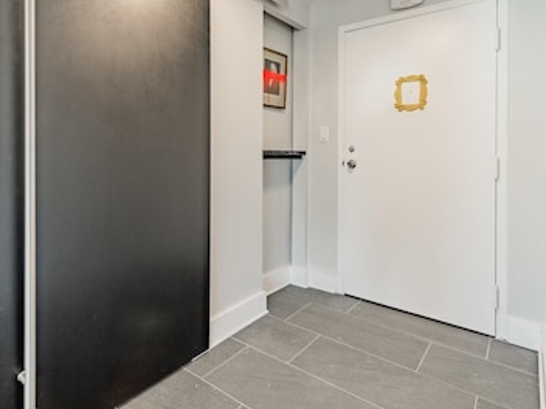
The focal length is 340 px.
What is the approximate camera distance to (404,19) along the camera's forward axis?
2394 mm

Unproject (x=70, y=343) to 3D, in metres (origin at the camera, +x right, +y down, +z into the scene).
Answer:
(-0.79, 0.52, 1.28)

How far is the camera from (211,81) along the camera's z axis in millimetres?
1849

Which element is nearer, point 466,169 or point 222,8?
point 222,8

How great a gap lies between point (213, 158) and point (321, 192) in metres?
1.22

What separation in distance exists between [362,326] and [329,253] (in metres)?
0.63

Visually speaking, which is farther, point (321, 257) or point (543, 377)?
point (321, 257)

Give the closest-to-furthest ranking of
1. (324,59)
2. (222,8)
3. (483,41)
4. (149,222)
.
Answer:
1. (149,222)
2. (222,8)
3. (483,41)
4. (324,59)

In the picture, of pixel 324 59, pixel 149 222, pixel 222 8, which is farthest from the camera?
pixel 324 59

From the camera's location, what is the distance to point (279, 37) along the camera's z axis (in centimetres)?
265

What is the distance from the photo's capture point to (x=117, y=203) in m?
1.39

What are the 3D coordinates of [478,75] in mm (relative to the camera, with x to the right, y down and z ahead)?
(1252, -843, 2271)

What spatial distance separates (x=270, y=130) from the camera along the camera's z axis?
268 cm

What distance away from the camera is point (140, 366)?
161 cm

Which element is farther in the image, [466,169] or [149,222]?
[466,169]

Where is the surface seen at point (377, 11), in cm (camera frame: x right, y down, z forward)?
(74, -144, 247)

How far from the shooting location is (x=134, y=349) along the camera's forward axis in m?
1.57

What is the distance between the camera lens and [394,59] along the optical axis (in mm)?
2466

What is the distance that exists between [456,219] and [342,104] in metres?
1.10

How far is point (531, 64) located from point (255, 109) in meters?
1.62

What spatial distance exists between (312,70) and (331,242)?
4.66ft

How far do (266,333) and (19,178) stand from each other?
170 centimetres

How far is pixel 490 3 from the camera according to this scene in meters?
2.18
